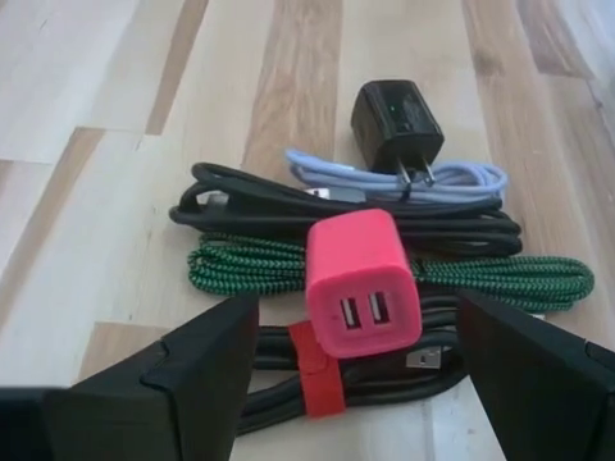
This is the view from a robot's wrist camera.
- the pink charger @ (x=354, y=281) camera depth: 12 centimeters
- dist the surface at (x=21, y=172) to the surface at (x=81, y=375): 11 centimeters
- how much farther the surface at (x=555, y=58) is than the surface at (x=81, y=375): 12 centimeters
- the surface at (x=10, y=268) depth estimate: 18 centimeters
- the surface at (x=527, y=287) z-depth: 17 centimeters
